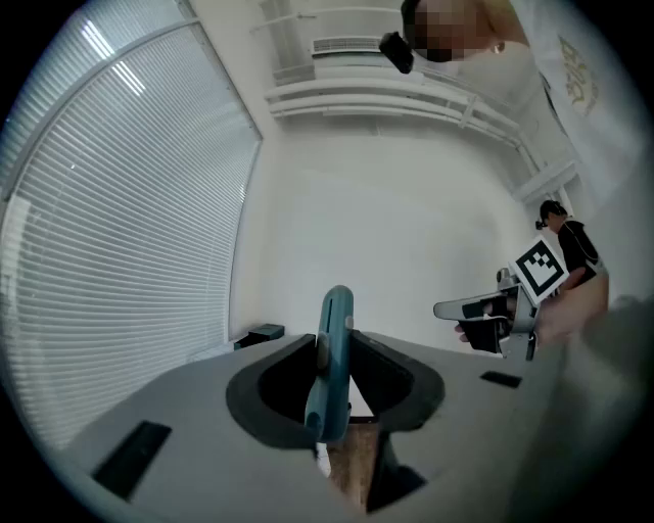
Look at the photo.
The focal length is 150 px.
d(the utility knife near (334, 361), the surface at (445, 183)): 5.3 ft
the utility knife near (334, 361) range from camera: 0.3 ft
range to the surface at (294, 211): 3.9 ft
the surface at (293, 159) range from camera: 4.3 ft
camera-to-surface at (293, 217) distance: 3.9 ft
